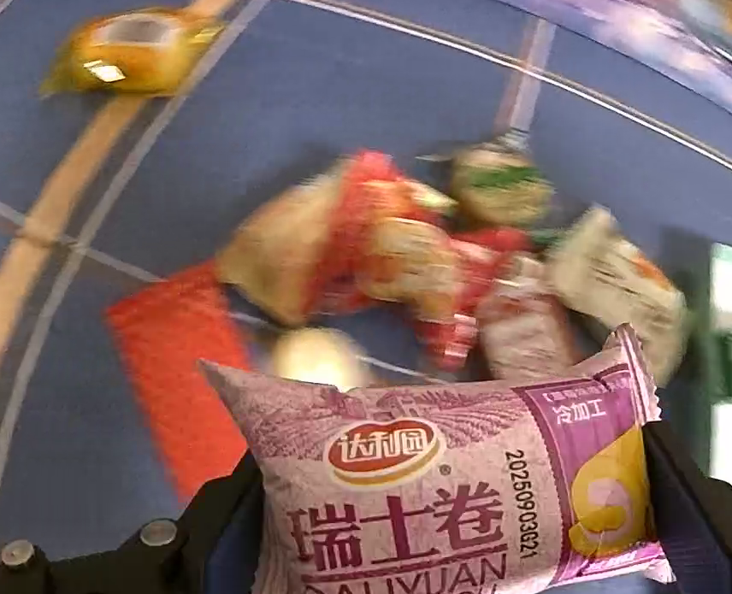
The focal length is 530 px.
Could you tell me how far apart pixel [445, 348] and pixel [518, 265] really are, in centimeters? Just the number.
5.5
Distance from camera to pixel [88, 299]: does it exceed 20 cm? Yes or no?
yes
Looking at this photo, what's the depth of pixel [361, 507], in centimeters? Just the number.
8.3
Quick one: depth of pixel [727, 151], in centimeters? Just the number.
32.3
